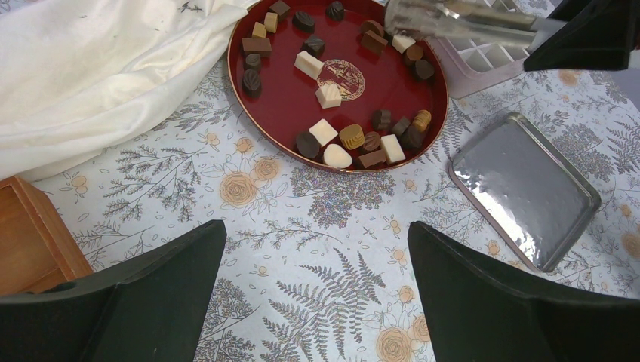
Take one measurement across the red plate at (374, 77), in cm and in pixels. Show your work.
Physical size ≈ 29.5 cm
Edges: (233, 85), (445, 85)
Size in pixels = 445 − 233 = 212 px
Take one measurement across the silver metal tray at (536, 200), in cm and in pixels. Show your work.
Physical size ≈ 19.0 cm
Edges: (478, 136), (574, 242)
Size in pixels = √((574 − 478)² + (242 − 136)²) = 143 px
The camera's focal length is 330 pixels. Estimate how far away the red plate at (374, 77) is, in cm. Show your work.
Depth = focal length × physical size ÷ size in pixels = 330 × 29.5 ÷ 212 = 45.9 cm
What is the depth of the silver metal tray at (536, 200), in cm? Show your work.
Depth = focal length × physical size ÷ size in pixels = 330 × 19.0 ÷ 143 = 43.8 cm
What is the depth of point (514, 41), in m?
0.318
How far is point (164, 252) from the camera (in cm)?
10.1
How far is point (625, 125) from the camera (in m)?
0.563
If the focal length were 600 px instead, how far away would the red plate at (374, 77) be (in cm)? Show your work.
Depth = focal length × physical size ÷ size in pixels = 600 × 29.5 ÷ 212 = 83.5 cm
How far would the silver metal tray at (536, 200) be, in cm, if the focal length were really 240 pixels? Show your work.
Depth = focal length × physical size ÷ size in pixels = 240 × 19.0 ÷ 143 = 31.9 cm
